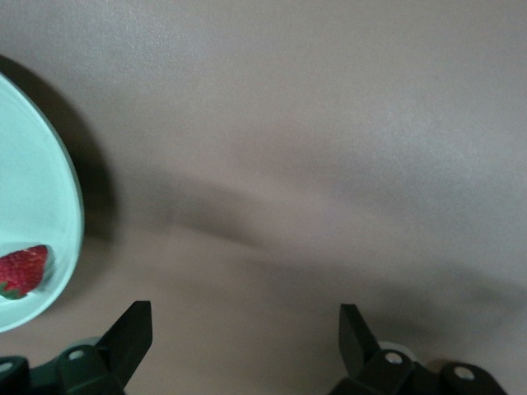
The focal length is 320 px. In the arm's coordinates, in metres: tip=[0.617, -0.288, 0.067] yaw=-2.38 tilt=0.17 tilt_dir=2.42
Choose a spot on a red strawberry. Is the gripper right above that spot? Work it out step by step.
Red strawberry: at (20, 267)
Spot straight below the gripper: (250, 261)
Error right in the image ~ -0.151 m
Error up in the image ~ 0.008 m
Image right, in the arm's axes = (cos(yaw), sin(yaw)) = (cos(-2.38), sin(-2.38)) = (-0.724, -0.690)
Image up, in the arm's axes = (-sin(yaw), cos(yaw)) = (0.690, -0.724)
Move = error right * image right + error up * image up = -0.151 * (-0.724, -0.690) + 0.008 * (0.690, -0.724) = (0.115, 0.098) m
New position = tip + move = (0.617, -0.288) + (0.115, 0.098) = (0.732, -0.190) m
Distance to move = sqrt(0.115**2 + 0.098**2) = 0.151 m
Lined up (within 0.02 m)? 0.151 >= 0.02, so no
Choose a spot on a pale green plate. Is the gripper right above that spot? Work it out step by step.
Pale green plate: at (41, 202)
Spot straight below the gripper: (250, 261)
Error right in the image ~ -0.139 m
Error up in the image ~ 0.050 m
Image right, in the arm's axes = (cos(yaw), sin(yaw)) = (cos(-2.38), sin(-2.38)) = (-0.724, -0.690)
Image up, in the arm's axes = (-sin(yaw), cos(yaw)) = (0.690, -0.724)
Move = error right * image right + error up * image up = -0.139 * (-0.724, -0.690) + 0.050 * (0.690, -0.724) = (0.135, 0.060) m
New position = tip + move = (0.617, -0.288) + (0.135, 0.060) = (0.752, -0.228) m
Distance to move = sqrt(0.135**2 + 0.060**2) = 0.148 m
Lined up (within 0.02 m)? 0.148 >= 0.02, so no
